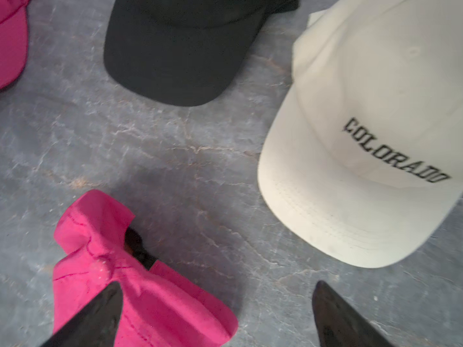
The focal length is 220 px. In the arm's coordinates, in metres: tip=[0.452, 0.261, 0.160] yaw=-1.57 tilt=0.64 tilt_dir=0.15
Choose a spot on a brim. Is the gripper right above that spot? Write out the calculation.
Brim: at (367, 222)
Spot straight below the gripper: (231, 246)
Offset right in the picture ≈ 0.126 m
Offset up in the picture ≈ 0.026 m
Picture right, in the arm's axes = (cos(yaw), sin(yaw)) = (cos(-1.57), sin(-1.57)) = (0.001, -1.000)
Picture up, in the arm's axes = (-sin(yaw), cos(yaw)) = (1.000, 0.001)
Move = offset right × picture right + offset up × picture up = 0.126 × (0.001, -1.000) + 0.026 × (1.000, 0.001) = (0.026, -0.126) m
New position = tip + move = (0.452, 0.261) + (0.026, -0.126) = (0.478, 0.135) m
Length of the move = √(0.026² + (-0.126)²) = 0.129 m
Lined up (within 0.02 m)? 0.129 ≥ 0.02, so no
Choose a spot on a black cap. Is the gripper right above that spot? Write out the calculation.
Black cap: at (182, 33)
Spot straight below the gripper: (231, 246)
Offset right in the picture ≈ -0.049 m
Offset up in the picture ≈ 0.211 m
Picture right, in the arm's axes = (cos(yaw), sin(yaw)) = (cos(-1.57), sin(-1.57)) = (0.001, -1.000)
Picture up, in the arm's axes = (-sin(yaw), cos(yaw)) = (1.000, 0.001)
Move = offset right × picture right + offset up × picture up = -0.049 × (0.001, -1.000) + 0.211 × (1.000, 0.001) = (0.211, 0.049) m
New position = tip + move = (0.452, 0.261) + (0.211, 0.049) = (0.663, 0.310) m
Length of the move = √(0.211² + 0.049²) = 0.217 m
Lined up (within 0.02 m)? 0.217 ≥ 0.02, so no
